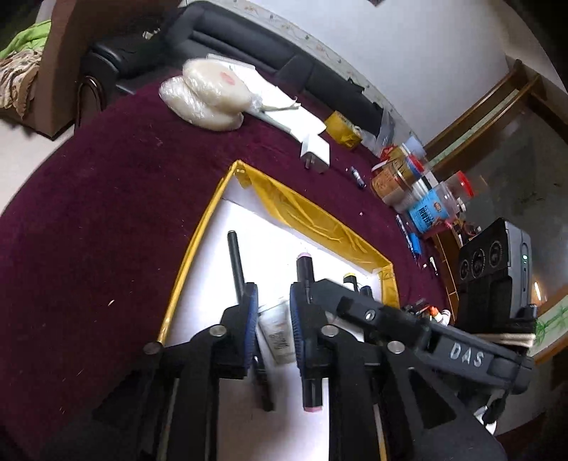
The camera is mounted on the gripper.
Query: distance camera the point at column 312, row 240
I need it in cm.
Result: 22.9 cm
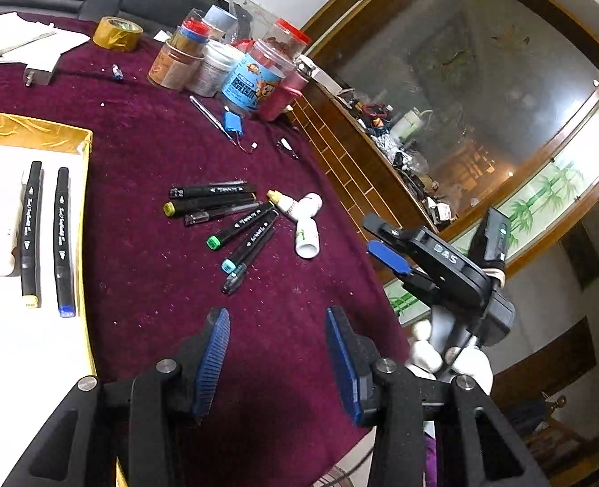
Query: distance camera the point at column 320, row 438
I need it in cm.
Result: 24.1 cm
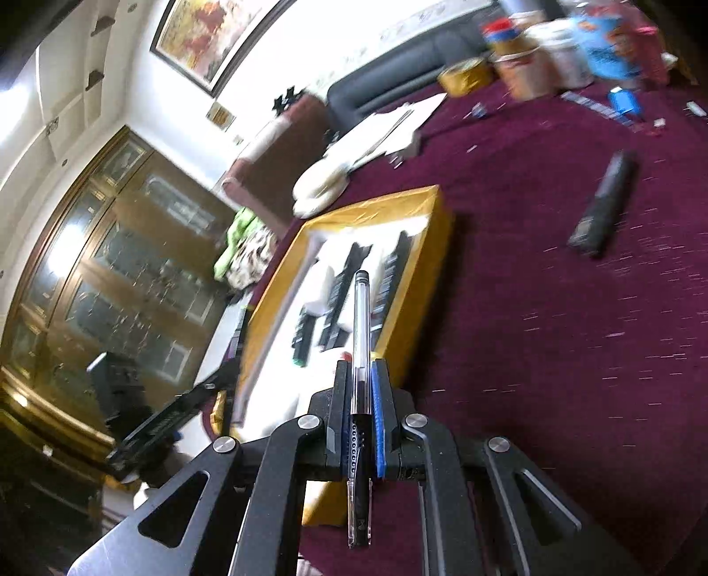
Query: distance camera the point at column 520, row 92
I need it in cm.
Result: 26.6 cm
